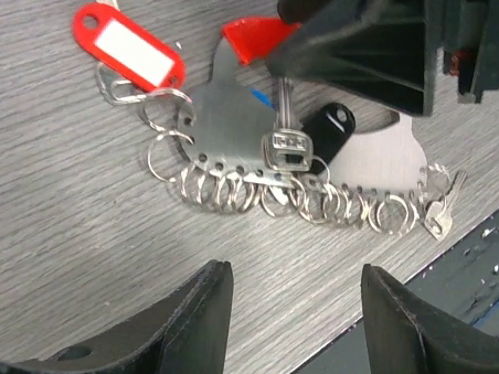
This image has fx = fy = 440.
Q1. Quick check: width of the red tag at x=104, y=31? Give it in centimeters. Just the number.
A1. 2.2

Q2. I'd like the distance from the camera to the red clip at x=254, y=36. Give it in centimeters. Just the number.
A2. 21.2

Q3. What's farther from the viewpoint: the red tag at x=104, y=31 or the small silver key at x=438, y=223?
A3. small silver key

